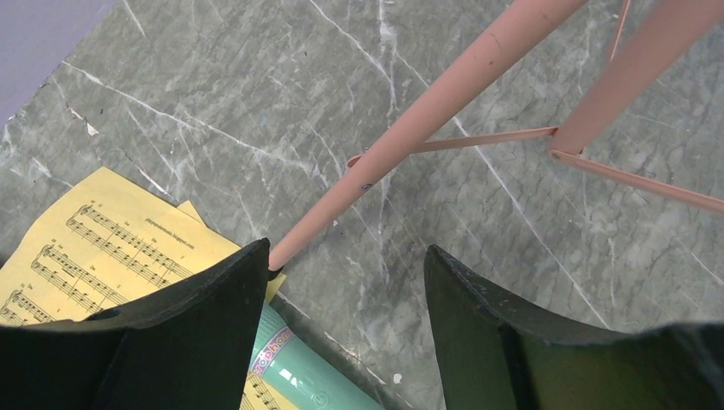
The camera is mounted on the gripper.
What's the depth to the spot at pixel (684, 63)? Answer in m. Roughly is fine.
0.28 m.
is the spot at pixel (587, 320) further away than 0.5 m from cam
No.
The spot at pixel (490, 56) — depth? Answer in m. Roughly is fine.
0.11 m.
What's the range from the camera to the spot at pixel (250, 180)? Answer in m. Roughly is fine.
0.31 m.
